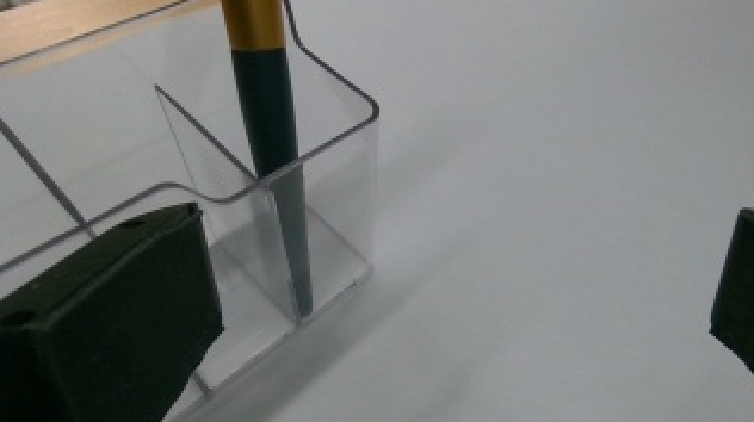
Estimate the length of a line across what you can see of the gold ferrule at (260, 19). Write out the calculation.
Actual span ≈ 1.6 cm
Endpoints: (225, 19), (282, 19)
Span in the image = 282 - 225 = 57 px
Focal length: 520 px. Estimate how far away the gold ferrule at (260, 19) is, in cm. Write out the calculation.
Distance = focal length × actual span / span in the image = 520 × 1.6 / 57 = 14.6 cm
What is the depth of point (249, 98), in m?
0.16
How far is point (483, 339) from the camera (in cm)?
21.4
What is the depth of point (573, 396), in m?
0.20
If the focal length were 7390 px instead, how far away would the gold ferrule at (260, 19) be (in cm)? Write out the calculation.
Distance = focal length × actual span / span in the image = 7390 × 1.6 / 57 = 207.4 cm
